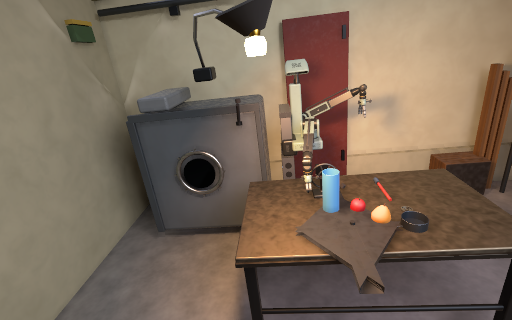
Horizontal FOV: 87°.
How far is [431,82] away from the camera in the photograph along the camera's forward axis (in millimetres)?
3177

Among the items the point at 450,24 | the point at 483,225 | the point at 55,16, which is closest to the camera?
the point at 483,225

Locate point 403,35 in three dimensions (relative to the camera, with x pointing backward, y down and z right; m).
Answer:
(-3.012, -1.398, 1.656)

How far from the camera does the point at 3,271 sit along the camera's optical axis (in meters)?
1.901

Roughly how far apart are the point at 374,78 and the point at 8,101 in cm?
353.0

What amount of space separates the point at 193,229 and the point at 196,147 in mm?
1175

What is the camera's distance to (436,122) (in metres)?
3.348

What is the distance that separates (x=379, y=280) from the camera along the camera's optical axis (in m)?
1.268

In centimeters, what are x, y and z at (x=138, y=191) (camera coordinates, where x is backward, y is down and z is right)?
(-371.5, 43.6, -162.7)

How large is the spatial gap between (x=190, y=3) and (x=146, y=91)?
1.200 metres

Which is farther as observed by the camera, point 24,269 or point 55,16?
point 55,16

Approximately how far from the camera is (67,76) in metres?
2.618

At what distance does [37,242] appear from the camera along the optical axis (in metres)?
2.174

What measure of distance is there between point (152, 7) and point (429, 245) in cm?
332.8

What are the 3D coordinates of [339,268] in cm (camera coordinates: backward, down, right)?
(-244.2, 98.8, 76.0)

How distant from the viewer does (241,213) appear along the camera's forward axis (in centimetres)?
286.5

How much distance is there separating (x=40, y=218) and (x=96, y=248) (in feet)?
2.511

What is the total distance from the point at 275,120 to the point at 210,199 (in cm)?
134.9

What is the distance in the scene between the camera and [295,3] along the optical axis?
9.728 ft

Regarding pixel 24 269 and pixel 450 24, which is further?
pixel 450 24

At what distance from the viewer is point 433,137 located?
3422 millimetres

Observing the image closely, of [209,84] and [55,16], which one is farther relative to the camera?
[209,84]

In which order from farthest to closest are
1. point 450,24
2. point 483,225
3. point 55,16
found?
point 450,24
point 55,16
point 483,225
